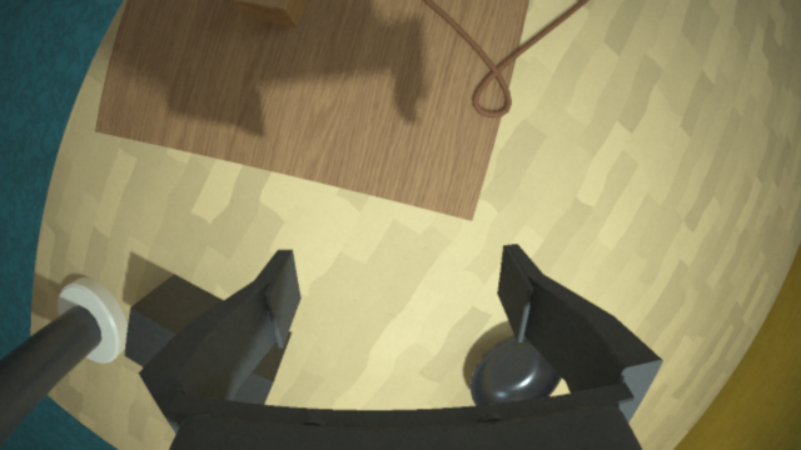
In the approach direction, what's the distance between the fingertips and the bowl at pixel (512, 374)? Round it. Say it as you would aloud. twelve centimetres
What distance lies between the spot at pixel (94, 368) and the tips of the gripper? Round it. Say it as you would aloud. forty-one centimetres
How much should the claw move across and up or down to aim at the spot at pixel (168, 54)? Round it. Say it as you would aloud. nineteen centimetres left, eleven centimetres up
